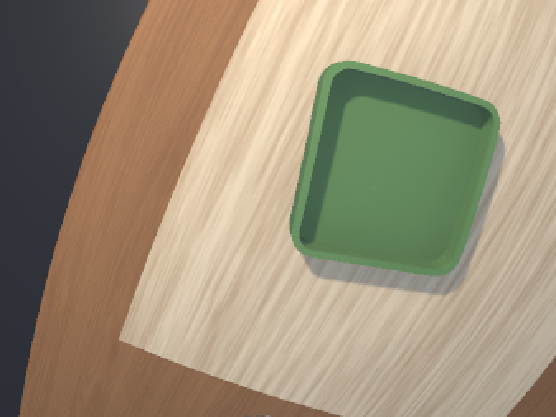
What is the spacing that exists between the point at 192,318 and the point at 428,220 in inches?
7.27

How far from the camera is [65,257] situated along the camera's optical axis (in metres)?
0.28

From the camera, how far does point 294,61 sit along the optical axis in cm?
24.7

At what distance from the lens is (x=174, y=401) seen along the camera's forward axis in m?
0.32

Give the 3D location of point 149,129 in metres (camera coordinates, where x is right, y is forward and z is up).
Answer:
(-0.081, 0.254, 0.051)

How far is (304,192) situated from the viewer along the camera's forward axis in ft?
0.83

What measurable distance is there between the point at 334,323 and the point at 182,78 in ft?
0.67

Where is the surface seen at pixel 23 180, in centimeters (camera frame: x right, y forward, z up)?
(-62.6, 90.2, 7.8)

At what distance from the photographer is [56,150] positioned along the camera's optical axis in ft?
2.91

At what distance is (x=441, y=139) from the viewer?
0.862 feet

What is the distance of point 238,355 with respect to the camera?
308mm

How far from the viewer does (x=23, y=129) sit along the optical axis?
0.86 meters

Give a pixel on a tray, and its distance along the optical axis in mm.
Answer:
(391, 170), 268 mm
